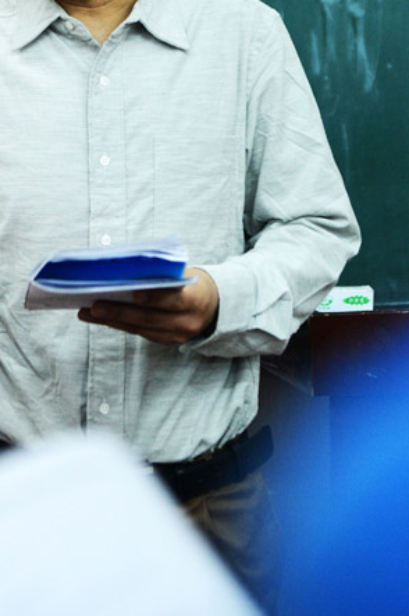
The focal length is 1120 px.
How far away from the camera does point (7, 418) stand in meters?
1.39

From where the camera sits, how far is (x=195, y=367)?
4.67 feet

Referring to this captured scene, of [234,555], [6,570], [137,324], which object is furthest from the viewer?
[234,555]

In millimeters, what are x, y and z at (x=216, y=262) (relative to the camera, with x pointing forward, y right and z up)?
(1460, 15, 59)

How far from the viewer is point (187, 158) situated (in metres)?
1.45

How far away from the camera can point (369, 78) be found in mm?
2137

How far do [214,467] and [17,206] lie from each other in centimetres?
41

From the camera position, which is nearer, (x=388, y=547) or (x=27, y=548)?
(x=27, y=548)

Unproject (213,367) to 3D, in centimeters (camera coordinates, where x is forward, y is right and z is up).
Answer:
(143, 1, -7)

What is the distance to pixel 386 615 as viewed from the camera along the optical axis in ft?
2.43

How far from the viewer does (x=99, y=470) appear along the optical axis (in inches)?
24.6

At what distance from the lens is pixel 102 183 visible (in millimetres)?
1416

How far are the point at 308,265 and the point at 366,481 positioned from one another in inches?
28.1

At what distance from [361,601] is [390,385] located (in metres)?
1.22

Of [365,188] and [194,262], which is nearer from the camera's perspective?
[194,262]

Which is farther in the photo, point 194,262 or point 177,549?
point 194,262

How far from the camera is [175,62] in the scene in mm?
1474

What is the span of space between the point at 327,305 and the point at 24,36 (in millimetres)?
853

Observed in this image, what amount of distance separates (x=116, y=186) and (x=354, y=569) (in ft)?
2.56

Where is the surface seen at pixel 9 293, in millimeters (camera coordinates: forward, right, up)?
(1387, -241, 19)

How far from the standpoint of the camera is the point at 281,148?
1.48 m

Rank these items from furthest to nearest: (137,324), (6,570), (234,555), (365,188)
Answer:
(365,188), (234,555), (137,324), (6,570)

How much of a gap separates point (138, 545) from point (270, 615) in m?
0.78
